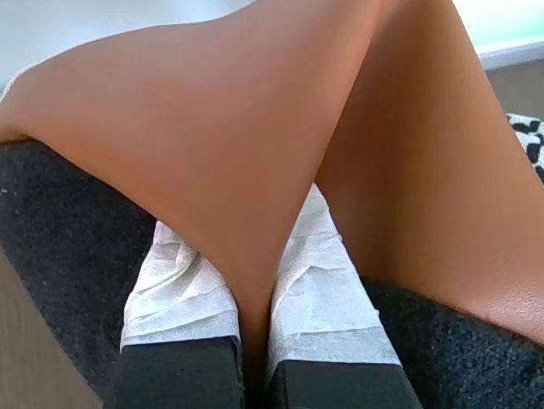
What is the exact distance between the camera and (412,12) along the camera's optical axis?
0.135m

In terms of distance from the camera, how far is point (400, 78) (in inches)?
5.60

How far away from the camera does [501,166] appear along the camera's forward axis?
138 millimetres

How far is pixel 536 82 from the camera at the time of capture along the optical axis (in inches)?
49.86

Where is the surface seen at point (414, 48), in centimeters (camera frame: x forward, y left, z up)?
(13.8, -3.4, 3.8)

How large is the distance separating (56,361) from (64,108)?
70.9 centimetres

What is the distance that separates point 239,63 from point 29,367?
0.741 m

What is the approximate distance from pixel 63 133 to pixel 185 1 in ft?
3.342

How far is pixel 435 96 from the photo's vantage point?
0.139 metres

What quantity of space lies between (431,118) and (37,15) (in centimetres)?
95.9

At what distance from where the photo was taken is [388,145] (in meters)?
0.150

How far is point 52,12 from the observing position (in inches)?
36.77

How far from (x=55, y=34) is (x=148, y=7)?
0.655 ft

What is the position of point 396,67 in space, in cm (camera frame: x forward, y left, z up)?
(14.2, -3.0, 3.4)

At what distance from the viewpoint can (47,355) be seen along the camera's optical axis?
0.752m

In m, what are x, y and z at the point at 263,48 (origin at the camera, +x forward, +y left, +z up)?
(0.131, 0.002, 0.037)

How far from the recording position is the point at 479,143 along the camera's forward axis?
13.8 cm
